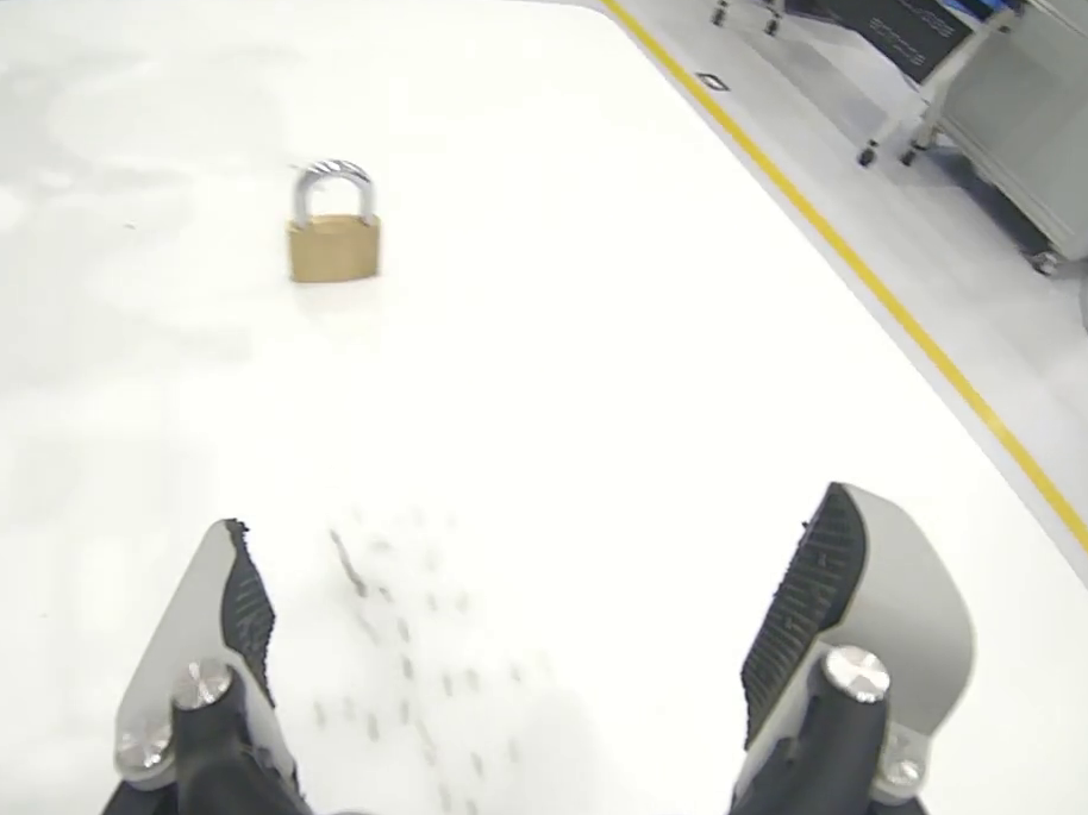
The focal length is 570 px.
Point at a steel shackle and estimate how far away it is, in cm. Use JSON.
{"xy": [312, 176], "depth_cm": 25.3}
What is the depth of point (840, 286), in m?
0.39
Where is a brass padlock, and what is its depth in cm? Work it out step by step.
Pixel: (327, 246)
Opposite edges: (292, 221), (379, 221)
Size in the image = 379 - 292 = 87 px
Actual size ≈ 4.0 cm
Depth = focal length * actual size / size in the image = 570 * 4.0 / 87 = 26.2 cm
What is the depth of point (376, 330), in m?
0.28
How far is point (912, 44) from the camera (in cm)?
225.8
